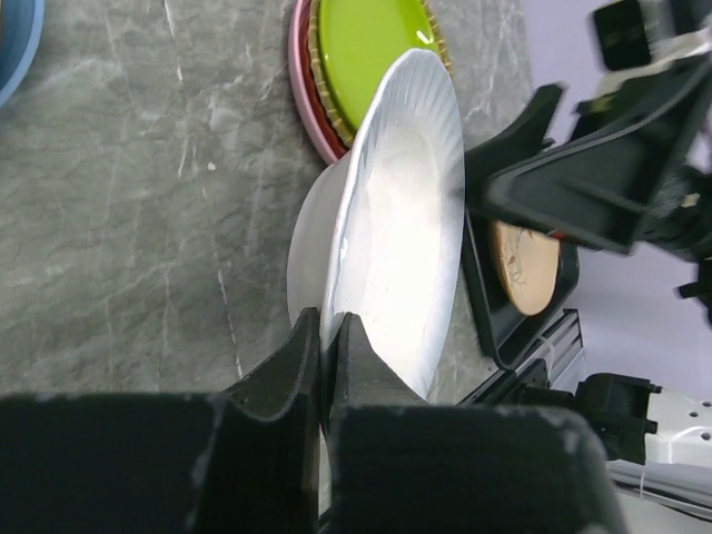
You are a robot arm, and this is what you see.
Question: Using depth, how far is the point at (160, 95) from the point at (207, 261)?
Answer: 3.9 inches

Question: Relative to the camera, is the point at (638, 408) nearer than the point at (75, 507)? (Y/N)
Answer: N

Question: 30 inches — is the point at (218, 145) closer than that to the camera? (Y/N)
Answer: Y

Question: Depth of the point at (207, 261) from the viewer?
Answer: 10.4 inches

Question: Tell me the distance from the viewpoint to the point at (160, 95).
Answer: 9.8 inches

